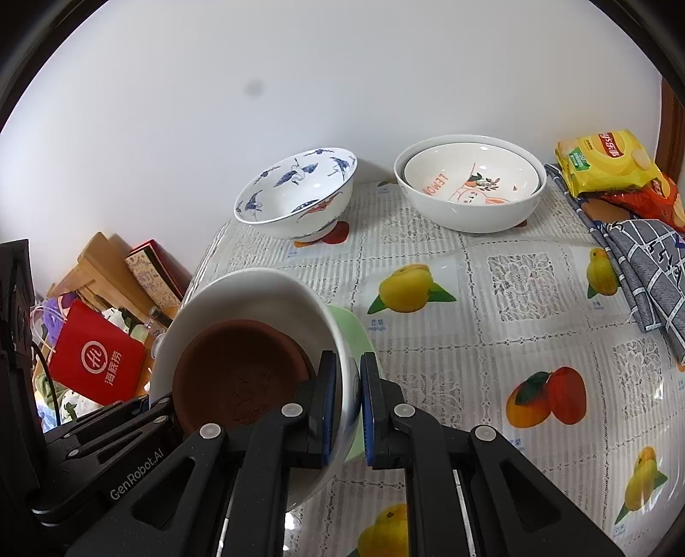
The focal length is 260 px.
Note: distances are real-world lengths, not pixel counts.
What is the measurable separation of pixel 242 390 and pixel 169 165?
20.54 inches

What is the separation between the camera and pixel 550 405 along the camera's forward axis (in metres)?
0.158

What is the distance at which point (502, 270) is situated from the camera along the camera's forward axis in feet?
0.808

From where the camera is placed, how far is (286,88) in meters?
0.303

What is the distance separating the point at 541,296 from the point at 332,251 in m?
0.255

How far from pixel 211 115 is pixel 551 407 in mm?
594

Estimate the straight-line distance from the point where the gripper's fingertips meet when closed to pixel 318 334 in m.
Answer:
0.022

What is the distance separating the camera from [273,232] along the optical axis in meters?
0.311

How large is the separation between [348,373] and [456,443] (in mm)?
46

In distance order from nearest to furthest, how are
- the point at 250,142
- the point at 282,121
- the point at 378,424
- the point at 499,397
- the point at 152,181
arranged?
the point at 378,424 → the point at 499,397 → the point at 282,121 → the point at 250,142 → the point at 152,181

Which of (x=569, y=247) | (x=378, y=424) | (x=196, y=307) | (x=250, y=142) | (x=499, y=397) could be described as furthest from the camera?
(x=250, y=142)

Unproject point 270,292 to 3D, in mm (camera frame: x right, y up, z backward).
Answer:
(-42, 0, -140)

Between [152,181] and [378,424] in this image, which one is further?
[152,181]

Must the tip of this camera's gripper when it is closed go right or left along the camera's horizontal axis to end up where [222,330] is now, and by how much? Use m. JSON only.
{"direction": "left", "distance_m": 0.065}

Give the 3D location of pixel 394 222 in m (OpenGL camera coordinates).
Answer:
(0.062, 0.093, -0.339)

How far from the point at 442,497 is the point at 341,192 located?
299 mm

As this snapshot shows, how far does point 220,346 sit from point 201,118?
435 millimetres

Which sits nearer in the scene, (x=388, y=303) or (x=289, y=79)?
(x=388, y=303)

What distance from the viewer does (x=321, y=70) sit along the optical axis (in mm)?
279

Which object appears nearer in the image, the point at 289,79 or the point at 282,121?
the point at 289,79

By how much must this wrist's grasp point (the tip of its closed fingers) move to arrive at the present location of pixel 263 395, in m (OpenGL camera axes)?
(-0.045, -0.017, 0.004)

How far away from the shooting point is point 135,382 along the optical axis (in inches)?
20.88

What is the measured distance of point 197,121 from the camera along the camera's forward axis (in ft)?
1.108

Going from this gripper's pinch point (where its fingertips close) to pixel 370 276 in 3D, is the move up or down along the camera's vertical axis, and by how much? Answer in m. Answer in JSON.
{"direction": "up", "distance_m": 0.054}

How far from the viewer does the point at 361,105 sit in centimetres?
32.1

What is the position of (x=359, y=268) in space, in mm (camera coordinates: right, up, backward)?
(13, 29, -308)

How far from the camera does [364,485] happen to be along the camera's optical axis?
0.171 metres
